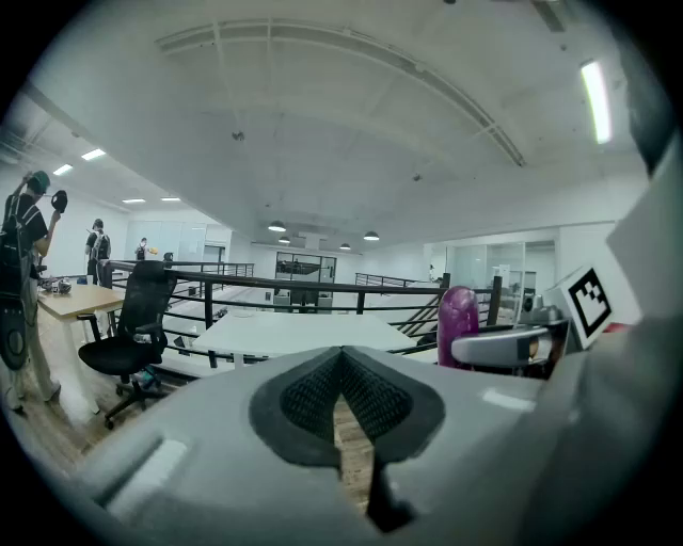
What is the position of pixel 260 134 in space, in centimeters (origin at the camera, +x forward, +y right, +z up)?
(230.3, -152.0, 256.8)

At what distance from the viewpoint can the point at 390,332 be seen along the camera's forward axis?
109.2cm

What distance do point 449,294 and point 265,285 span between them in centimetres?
137.0

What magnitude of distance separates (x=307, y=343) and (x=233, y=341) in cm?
38.5

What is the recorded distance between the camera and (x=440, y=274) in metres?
5.415

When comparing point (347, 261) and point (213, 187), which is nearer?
point (213, 187)

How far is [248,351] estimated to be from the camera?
634mm

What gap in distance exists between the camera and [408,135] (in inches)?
84.74

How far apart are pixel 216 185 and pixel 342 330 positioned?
404.1cm

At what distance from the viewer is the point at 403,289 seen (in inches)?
67.60

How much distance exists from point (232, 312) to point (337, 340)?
0.794 meters

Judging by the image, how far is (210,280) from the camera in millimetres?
1155

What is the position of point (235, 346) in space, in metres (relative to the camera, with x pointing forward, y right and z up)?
(0.644, -0.505, -0.357)

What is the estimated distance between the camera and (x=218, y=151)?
2.316 meters

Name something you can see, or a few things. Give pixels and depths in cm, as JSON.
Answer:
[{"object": "eggplant", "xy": [460, 318], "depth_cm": 14.5}]

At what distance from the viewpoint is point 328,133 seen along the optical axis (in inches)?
93.41
